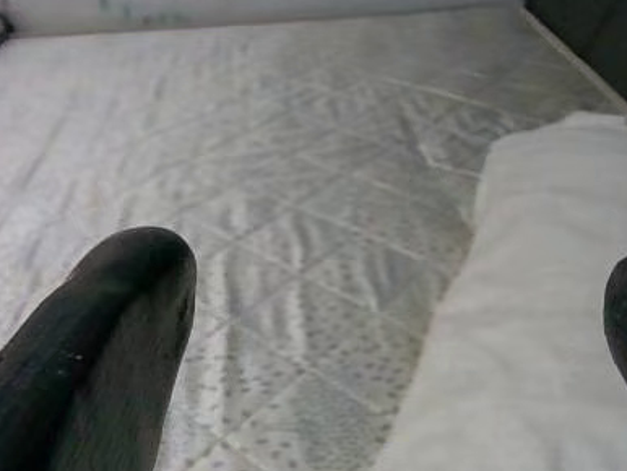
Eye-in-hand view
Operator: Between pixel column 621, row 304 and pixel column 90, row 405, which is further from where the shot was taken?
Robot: Pixel column 621, row 304 is deeper.
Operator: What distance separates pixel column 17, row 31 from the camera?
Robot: 1314 mm from the camera.
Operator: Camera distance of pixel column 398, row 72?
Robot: 1080 mm or so.
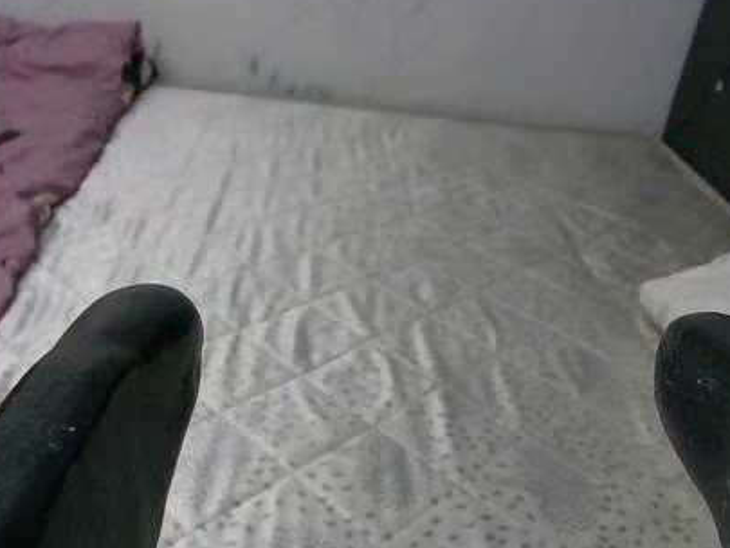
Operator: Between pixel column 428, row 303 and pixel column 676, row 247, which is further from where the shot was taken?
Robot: Pixel column 676, row 247 is deeper.
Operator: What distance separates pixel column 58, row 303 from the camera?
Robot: 760 mm from the camera.
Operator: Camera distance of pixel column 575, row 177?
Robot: 1245 mm or so.
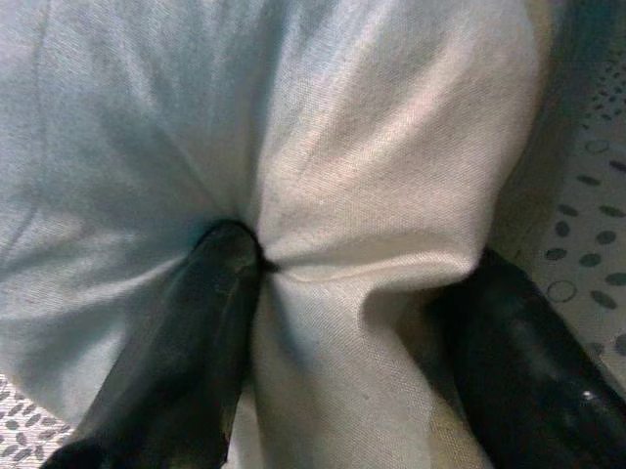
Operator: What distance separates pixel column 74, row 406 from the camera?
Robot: 90 mm from the camera.
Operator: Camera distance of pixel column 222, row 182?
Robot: 80 mm or so.
